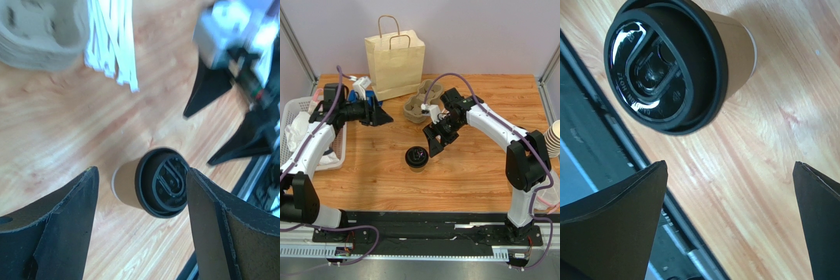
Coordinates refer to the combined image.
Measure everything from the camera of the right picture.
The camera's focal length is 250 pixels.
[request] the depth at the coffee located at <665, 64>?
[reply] 14.6 centimetres
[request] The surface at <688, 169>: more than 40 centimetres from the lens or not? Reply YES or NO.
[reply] NO
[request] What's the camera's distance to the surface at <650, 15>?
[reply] 13.7 centimetres
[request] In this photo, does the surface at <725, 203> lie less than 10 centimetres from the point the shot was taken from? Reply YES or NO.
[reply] NO
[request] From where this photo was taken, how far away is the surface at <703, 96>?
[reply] 14.7 centimetres
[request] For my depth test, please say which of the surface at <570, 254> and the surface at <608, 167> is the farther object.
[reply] the surface at <608, 167>
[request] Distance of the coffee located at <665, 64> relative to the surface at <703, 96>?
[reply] 2.8 centimetres
